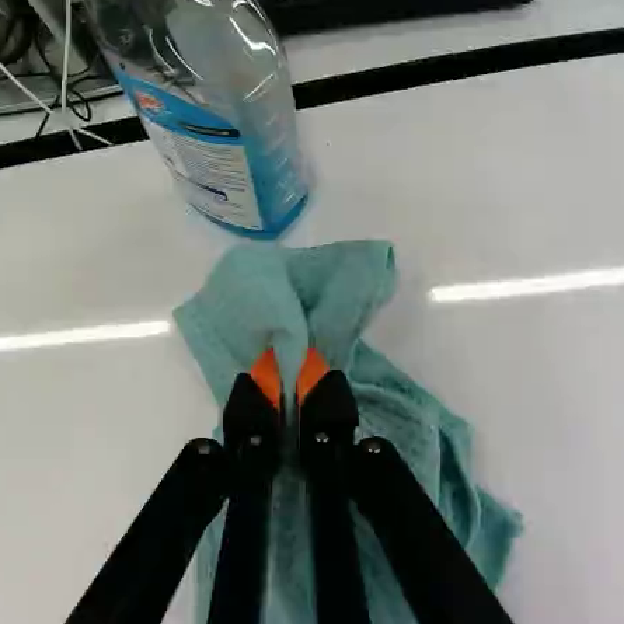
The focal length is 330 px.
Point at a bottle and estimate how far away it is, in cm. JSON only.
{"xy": [191, 46], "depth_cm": 14.7}
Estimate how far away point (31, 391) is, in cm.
23.8
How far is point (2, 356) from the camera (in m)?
0.252
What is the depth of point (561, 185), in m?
0.241
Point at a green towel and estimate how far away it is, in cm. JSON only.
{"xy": [268, 295], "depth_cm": 16.0}
